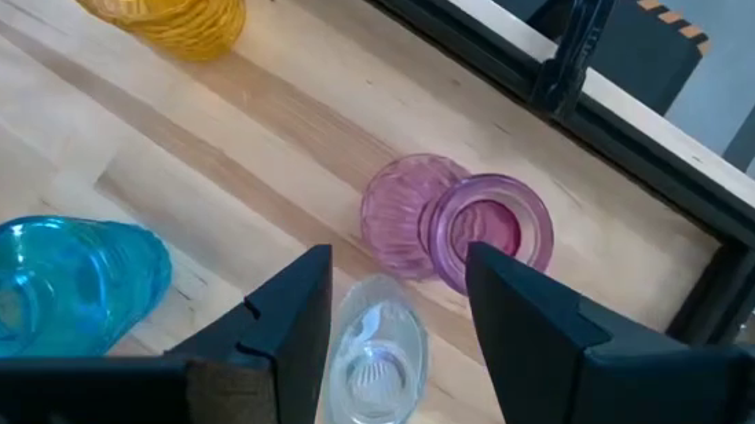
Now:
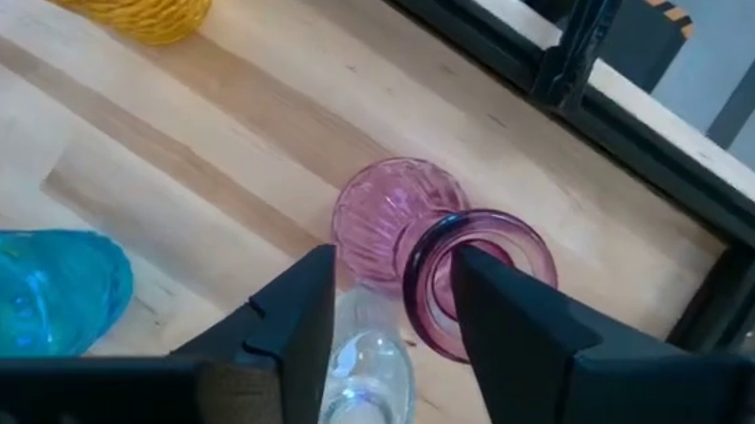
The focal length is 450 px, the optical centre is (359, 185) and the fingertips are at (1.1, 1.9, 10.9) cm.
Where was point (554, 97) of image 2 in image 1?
[551, 104]
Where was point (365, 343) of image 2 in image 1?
[385, 311]
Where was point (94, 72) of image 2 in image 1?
[142, 86]
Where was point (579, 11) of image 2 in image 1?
[572, 28]
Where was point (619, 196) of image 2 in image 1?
[616, 196]
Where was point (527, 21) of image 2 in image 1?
[527, 38]
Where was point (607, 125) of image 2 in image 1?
[601, 130]
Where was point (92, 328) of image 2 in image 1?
[139, 307]
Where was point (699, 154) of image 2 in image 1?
[692, 158]
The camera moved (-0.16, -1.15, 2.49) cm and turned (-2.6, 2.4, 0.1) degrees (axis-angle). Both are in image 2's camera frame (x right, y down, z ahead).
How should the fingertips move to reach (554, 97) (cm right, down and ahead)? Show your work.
In image 1: (551, 104)
Lens distortion: small
Without the rotation = (551, 104) rotated by (2.6, -2.4, -0.1) degrees = (531, 84)
Parallax in x = 531 - 554 = -23 px
Pixels from centre = 531 - 359 = 172 px
Depth = (focal length × move right - pixels from centre × move ahead) / parallax = (450 × (-0.16) - 172 × 2.49) / (-23) = (-72 - 428.28) / (-23) = -500.28 / (-23) = 21.8 cm
Right of the camera = (x - centre x) × depth / focal length = (554 - 359) × 21.8 / 450 = 9.4 cm
Down from the camera = (y - centre y) × depth / focal length = (97 - 185) × 21.8 / 450 = -4.3 cm
From the fingertips = (right, down, depth) - fingertips = (9.4, -4.3, 21.8) - (1.1, 1.9, 10.9) = (8.3, -6.2, 10.9) cm
Is that point where the fingertips would close? no
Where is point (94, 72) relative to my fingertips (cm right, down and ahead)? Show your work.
In image 1: (142, 86)
Lens distortion: small, but the shift is too small to rely on once the turn is undone
Depth by eye ≈ 23.0 cm
Right of the camera ≈ -13.7 cm
Down from the camera ≈ -5.9 cm
From the fingertips = (right, down, depth) - fingertips = (-13.7, -5.9, 23.0) - (1.1, 1.9, 10.9) = (-14.8, -7.8, 12.1) cm
Is that point where the fingertips would close? no
